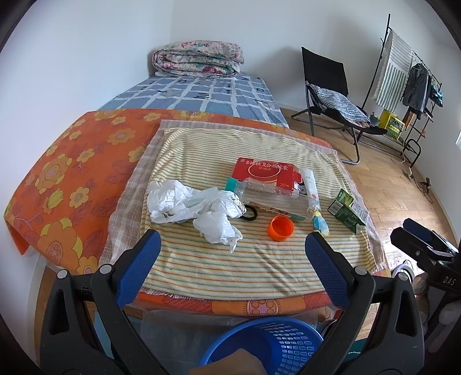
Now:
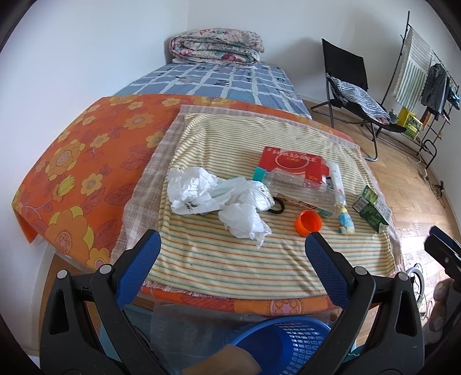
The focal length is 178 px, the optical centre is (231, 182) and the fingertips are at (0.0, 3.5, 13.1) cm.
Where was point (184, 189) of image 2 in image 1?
[161, 200]
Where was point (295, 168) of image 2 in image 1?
[267, 176]
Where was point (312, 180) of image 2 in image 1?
[283, 187]
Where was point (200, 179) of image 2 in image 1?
[175, 191]
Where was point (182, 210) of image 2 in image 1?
[160, 219]
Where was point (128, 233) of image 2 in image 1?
[114, 242]
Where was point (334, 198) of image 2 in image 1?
[306, 203]
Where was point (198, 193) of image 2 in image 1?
[174, 203]
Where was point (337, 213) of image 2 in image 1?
[309, 217]
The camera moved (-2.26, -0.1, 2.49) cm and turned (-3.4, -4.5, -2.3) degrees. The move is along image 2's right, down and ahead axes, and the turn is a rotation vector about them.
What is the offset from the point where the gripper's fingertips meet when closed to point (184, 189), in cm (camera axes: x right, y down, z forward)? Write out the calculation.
Match in image 1: (161, 200)
Lens distortion: small
Without the rotation = (161, 200) rotated by (3.4, 4.5, 2.3) degrees = (176, 187)
Disparity in x = 176 - 184 = -8 px, too small to triangulate
Depth ≈ 25.4 cm
Right of the camera = (x - centre x) × depth / focal length = (184 - 231) × 25.4 / 178 = -6.7 cm
Down from the camera = (y - centre y) × depth / focal length = (189 - 182) × 25.4 / 178 = 1.0 cm
From the fingertips = (right, down, depth) - fingertips = (-6.7, 1.0, 25.4) - (0.0, 3.5, 13.1) = (-6.7, -2.5, 12.3) cm
Between the fingers? no
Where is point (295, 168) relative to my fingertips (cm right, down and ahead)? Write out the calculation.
Match in image 1: (267, 176)
Lens distortion: too large to triangulate
Depth ≈ 34.3 cm
Right of the camera ≈ 12.9 cm
Down from the camera ≈ -2.9 cm
From the fingertips = (right, down, depth) - fingertips = (12.9, -2.9, 34.3) - (0.0, 3.5, 13.1) = (12.9, -6.4, 21.2) cm
Between the fingers? no
